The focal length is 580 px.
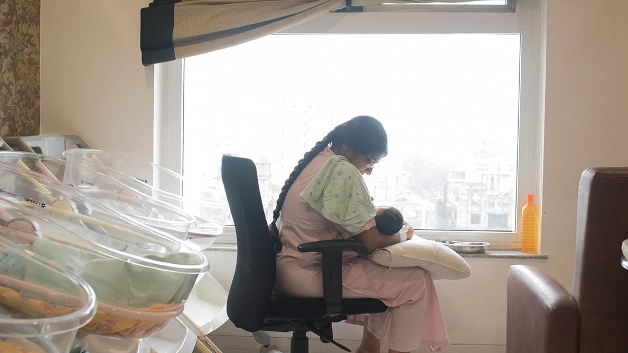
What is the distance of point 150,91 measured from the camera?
299 centimetres

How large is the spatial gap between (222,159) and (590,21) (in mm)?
1896

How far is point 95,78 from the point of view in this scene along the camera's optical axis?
300 centimetres

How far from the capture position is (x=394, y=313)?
2320mm

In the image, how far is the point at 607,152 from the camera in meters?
2.75

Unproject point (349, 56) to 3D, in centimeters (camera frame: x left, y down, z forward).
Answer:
(-19, -64, 310)

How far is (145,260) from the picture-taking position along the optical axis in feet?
3.97

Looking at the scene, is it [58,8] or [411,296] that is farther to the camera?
[58,8]

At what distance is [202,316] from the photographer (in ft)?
8.15

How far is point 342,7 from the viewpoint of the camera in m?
2.90

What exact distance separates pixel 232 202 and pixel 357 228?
48 centimetres

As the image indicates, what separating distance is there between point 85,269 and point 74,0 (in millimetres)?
2189

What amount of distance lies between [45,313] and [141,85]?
212cm

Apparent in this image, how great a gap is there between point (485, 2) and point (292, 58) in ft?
3.45

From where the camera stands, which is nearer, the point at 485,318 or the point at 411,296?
the point at 411,296

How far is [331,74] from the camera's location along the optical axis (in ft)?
10.2

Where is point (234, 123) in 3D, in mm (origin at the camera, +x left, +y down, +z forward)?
(425, -287, 3167)

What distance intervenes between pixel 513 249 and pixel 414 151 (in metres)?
0.73

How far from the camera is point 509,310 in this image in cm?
219

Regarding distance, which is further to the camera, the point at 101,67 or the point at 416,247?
the point at 101,67

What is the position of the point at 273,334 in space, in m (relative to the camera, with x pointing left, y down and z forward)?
(0.20, 0.81, 2.97)
